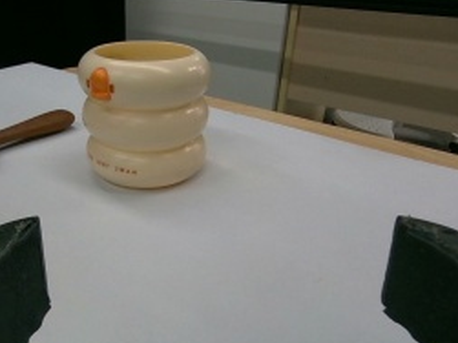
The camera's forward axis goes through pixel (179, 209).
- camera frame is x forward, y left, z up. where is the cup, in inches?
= (10.7, 0.9, 3.6)
